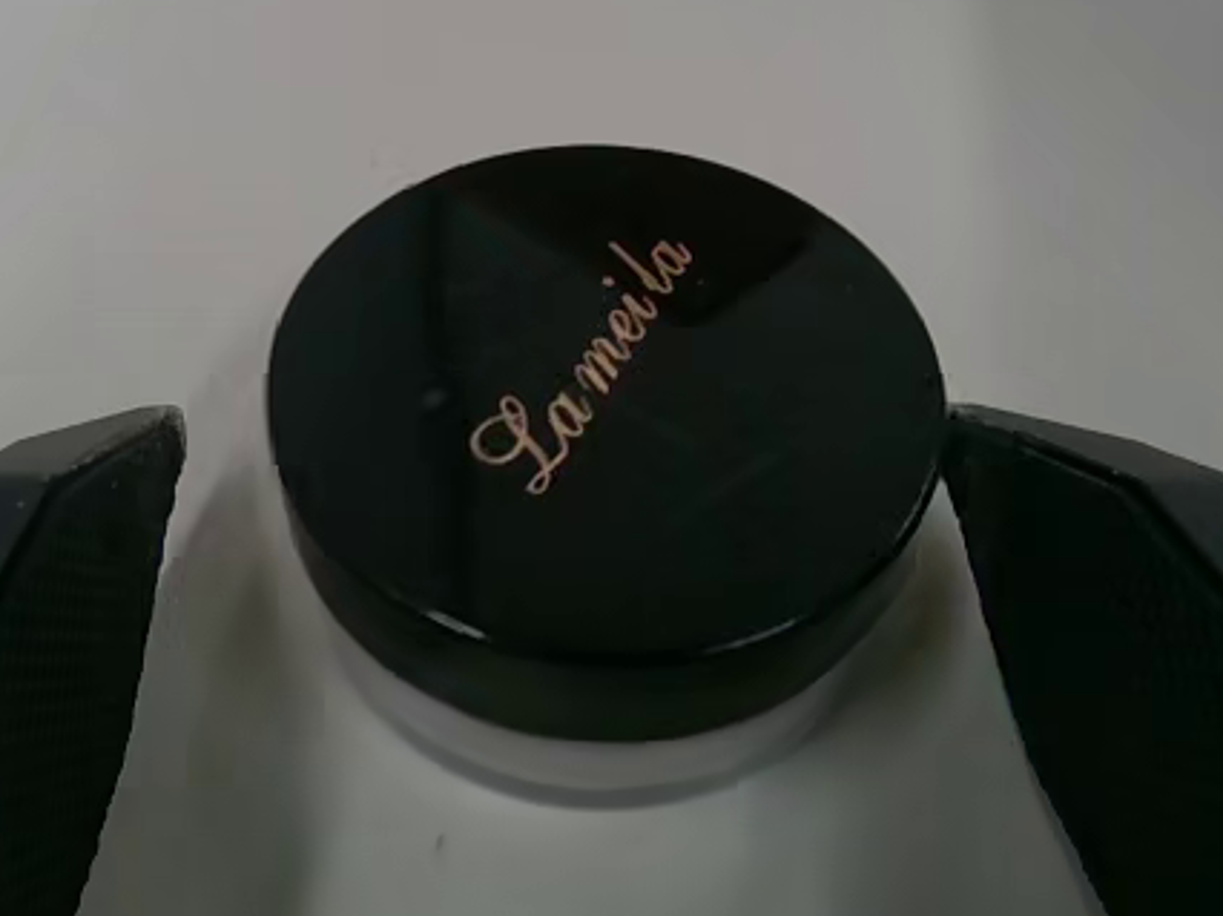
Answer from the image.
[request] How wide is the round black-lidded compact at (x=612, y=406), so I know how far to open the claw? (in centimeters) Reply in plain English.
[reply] For the round black-lidded compact at (x=612, y=406), the width is 4.9 cm.
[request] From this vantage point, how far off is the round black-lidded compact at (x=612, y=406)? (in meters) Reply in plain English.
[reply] The round black-lidded compact at (x=612, y=406) appears at a camera distance of 0.083 m.
